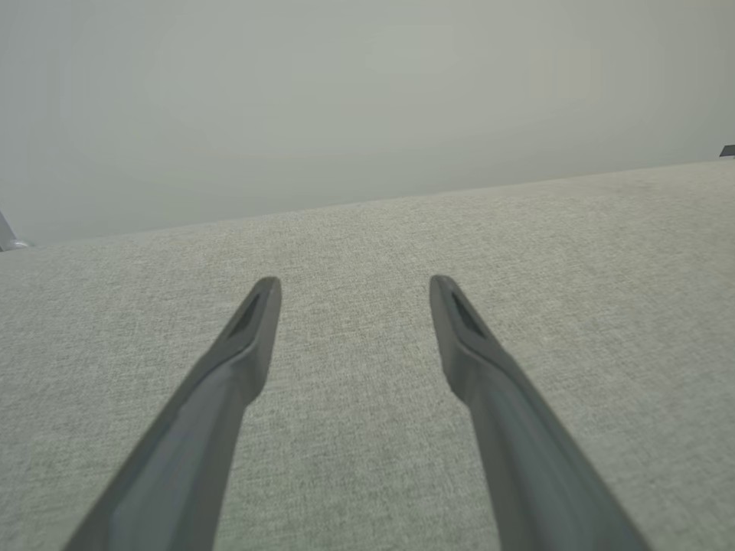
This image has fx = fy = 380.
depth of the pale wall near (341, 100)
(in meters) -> about 0.471 meters
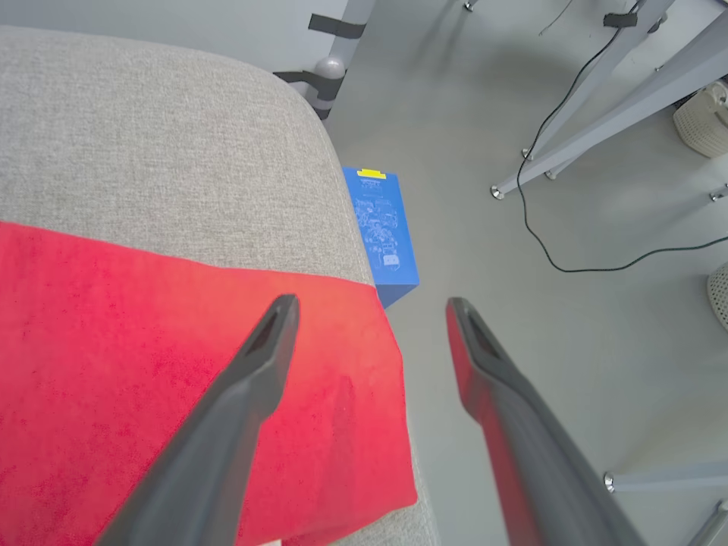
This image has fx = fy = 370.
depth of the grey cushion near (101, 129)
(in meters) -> about 0.216 meters
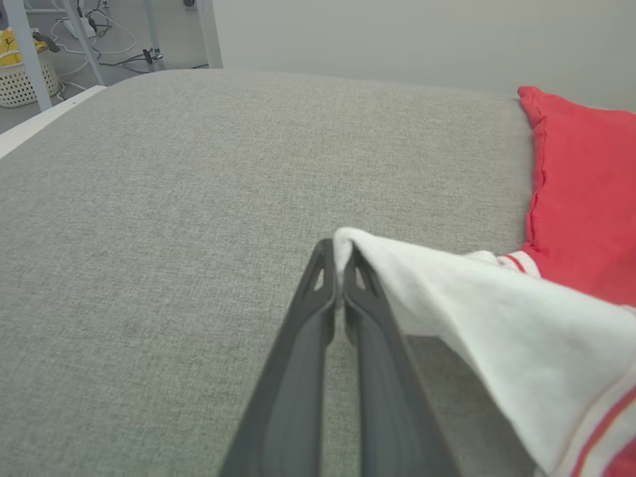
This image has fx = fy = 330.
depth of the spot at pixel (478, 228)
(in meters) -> about 0.192 meters
